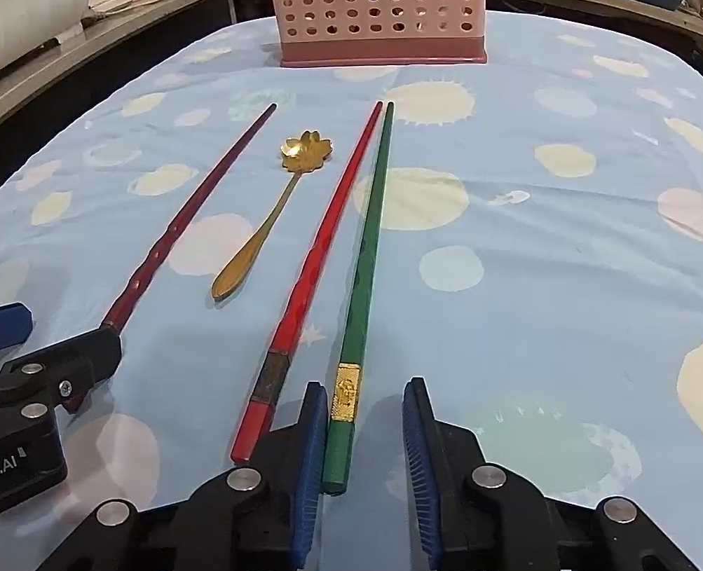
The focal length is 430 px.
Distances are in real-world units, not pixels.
Length of the straight line joining pixel column 290, row 62 and pixel column 513, row 438? -> 14.2 inches
How much further away from here is pixel column 380, row 139 than pixel column 85, row 258? -> 1.7 inches
How far does pixel column 661, row 281 lie from the point of view of this shot? -> 5.8 inches
Please identify which of pixel column 162, row 163 and pixel column 290, row 62 is nearest the camera. -> pixel column 162, row 163
Report the depth value at pixel column 513, row 438. -> 4.5 inches
Estimate the distance from the camera to pixel column 312, row 193. -> 8.2 inches
